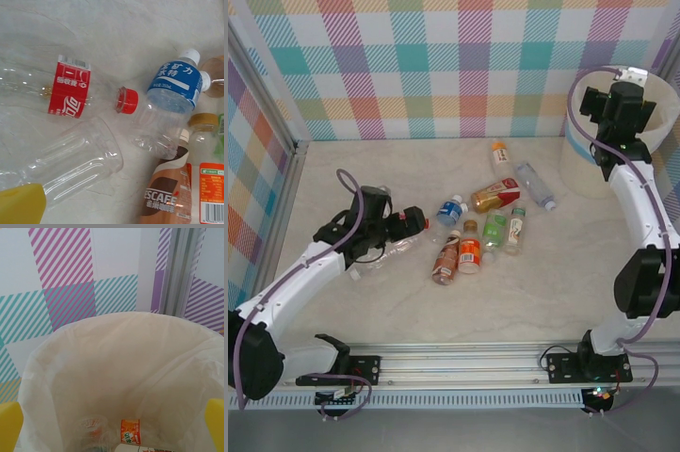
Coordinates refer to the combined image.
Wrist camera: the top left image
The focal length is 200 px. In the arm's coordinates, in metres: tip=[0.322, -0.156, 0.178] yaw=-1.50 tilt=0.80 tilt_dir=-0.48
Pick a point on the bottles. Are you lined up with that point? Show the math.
Bottles: pixel (173, 94)
Going straight down, the gripper lands at: (77, 174)
Gap right in the picture ≈ 0.095 m
Gap up in the picture ≈ 0.094 m
Picture right, in the arm's axes = (cos(yaw), sin(yaw)) = (cos(-1.50), sin(-1.50)) = (0.071, -0.997)
Picture up, in the arm's axes = (-sin(yaw), cos(yaw)) = (0.997, 0.071)
Move = gap right * picture right + gap up * picture up = 0.095 * (0.071, -0.997) + 0.094 * (0.997, 0.071) = (0.100, -0.088) m
Goal = tip + move = (0.322, -0.156) + (0.100, -0.088) = (0.422, -0.244) m
Length of the move = sqrt(0.100^2 + (-0.088)^2) = 0.133 m
Lined up (within 0.02 m)? 0.133 >= 0.02, so no
